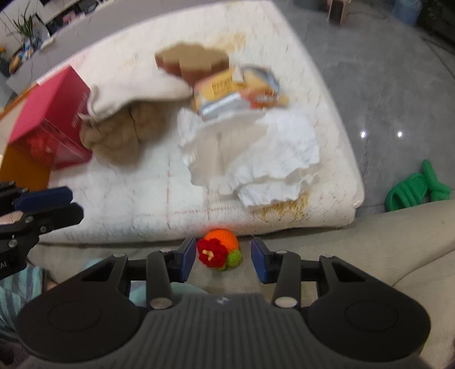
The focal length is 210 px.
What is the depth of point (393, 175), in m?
0.591
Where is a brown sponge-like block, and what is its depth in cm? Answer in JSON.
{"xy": [192, 62], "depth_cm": 25.8}
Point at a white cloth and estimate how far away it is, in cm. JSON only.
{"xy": [258, 155], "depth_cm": 21.1}
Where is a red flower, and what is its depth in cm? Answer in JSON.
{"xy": [212, 253], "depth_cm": 21.1}
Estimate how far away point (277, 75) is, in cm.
26.9
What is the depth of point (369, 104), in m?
0.697
